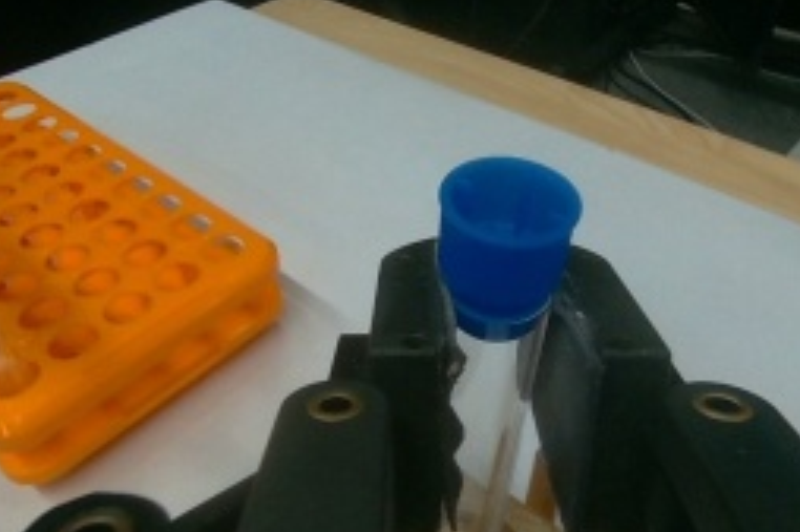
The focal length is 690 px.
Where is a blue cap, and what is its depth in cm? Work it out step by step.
Position in the image: (508, 196)
Opposite edges: (510, 158), (510, 338)
Span in the image = 338 − 158 = 180 px
Actual span ≈ 2.0 cm
Depth = focal length × actual span / span in the image = 690 × 2.0 / 180 = 7.7 cm
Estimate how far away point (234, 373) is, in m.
0.294
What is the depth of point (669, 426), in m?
0.067
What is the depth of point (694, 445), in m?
0.062
